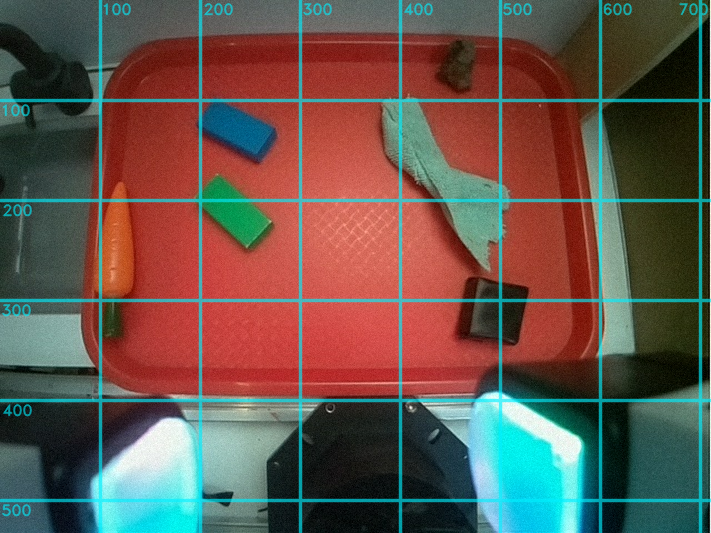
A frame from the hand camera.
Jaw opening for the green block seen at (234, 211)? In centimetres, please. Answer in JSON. {"answer_cm": 3.0}
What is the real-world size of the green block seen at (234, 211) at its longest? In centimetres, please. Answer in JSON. {"answer_cm": 6.2}
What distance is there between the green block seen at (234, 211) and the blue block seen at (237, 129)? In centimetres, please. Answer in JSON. {"answer_cm": 7.0}
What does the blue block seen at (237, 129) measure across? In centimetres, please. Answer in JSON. {"answer_cm": 3.2}
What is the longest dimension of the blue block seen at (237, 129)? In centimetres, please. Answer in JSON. {"answer_cm": 6.4}
